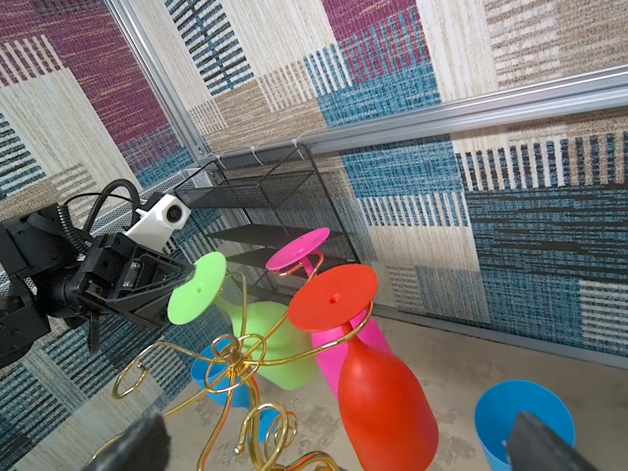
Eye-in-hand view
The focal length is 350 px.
The point at (551,249) or the point at (2,176): which one is nearer the camera?
point at (551,249)
The point at (185,26) or the point at (97,335): which one is nearer the camera?
point at (97,335)
The point at (143,187) or the point at (423,341): which one is nearer the camera?
point at (423,341)
What's the distance to the point at (615,449) from the camera position? Answer in m. A rough figure will do. Digits only.
0.40
Estimate how far the point at (551,249) lies from the point at (2,176) in the physical scene. Answer in m. A rough figure will do. Digits only.
0.94
Give an estimate of the distance between the point at (423,341) and the point at (97,335). Answer in m. A rough figure will do. Digits only.
0.52
